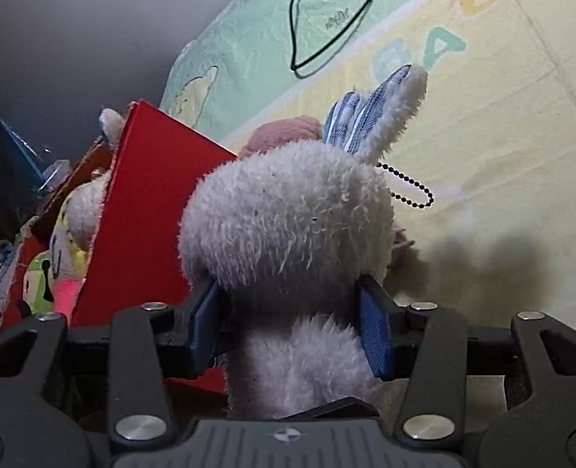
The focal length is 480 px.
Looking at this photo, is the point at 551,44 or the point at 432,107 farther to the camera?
the point at 432,107

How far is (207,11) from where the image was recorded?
733mm

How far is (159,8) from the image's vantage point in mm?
734

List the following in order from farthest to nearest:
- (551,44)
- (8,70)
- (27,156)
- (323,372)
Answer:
(27,156) > (8,70) > (551,44) > (323,372)

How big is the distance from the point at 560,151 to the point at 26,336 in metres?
0.23

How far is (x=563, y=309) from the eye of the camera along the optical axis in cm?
18.7

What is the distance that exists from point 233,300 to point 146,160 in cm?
23.4

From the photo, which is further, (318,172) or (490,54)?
(490,54)

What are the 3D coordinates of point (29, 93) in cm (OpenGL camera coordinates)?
(-55.8, 28.6, -92.1)

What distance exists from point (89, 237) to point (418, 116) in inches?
9.15

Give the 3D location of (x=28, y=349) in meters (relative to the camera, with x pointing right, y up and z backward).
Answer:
(-0.047, -0.023, -0.080)

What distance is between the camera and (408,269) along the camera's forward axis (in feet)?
0.87

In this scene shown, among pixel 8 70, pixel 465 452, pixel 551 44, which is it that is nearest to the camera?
pixel 465 452

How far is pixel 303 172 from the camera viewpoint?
12.8cm

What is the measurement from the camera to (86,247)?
0.32 m

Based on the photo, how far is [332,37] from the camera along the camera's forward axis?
1.416ft

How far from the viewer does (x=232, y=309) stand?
131 millimetres

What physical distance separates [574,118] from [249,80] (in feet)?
1.29

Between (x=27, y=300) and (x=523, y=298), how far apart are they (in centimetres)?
45.8

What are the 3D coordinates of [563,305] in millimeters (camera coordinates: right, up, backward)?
(118, -34, -187)

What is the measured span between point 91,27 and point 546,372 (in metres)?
0.89

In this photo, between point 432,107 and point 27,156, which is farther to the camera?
point 27,156

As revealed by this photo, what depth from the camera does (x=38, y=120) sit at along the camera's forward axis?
99.6cm
